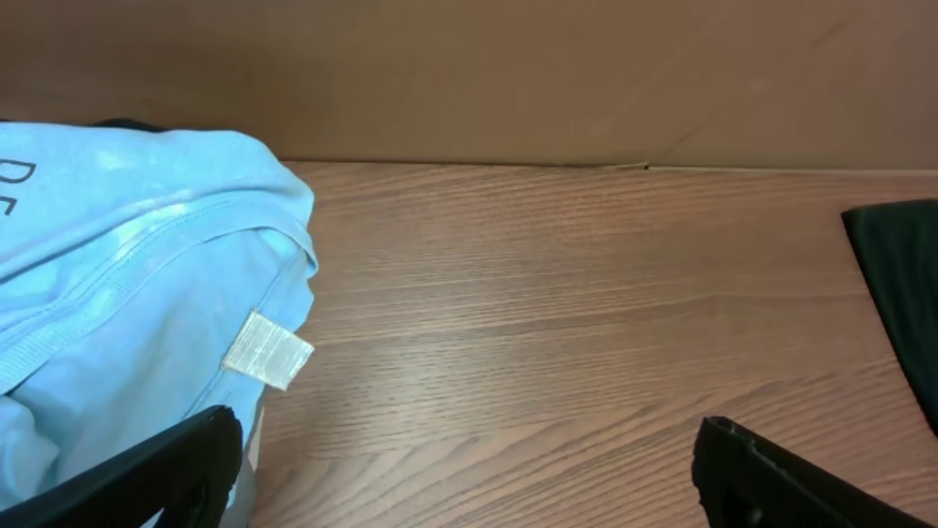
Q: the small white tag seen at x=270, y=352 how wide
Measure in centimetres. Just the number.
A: 2.6
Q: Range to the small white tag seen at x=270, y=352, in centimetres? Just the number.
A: 23.1
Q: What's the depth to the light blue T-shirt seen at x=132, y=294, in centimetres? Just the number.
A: 20.7
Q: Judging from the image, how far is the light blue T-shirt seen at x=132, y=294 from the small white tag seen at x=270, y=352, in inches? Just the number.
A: 2.5
